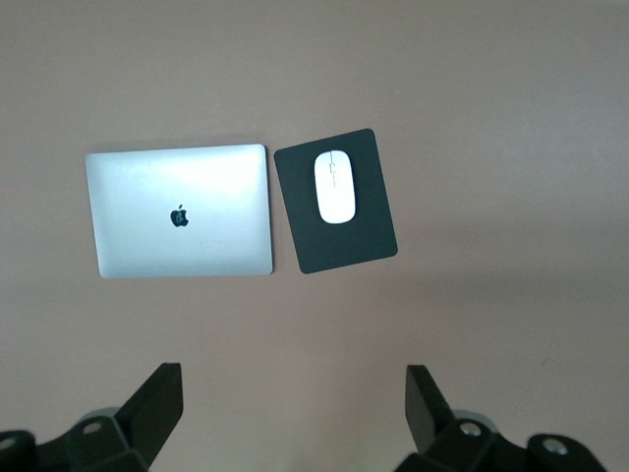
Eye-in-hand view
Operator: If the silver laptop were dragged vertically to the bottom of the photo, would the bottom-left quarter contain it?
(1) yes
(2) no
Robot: (1) yes
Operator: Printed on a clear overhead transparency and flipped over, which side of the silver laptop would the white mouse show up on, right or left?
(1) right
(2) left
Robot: (2) left
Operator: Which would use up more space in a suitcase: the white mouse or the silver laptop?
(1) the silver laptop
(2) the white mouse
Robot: (1) the silver laptop
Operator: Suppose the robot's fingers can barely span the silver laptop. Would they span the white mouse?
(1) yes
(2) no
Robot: (1) yes
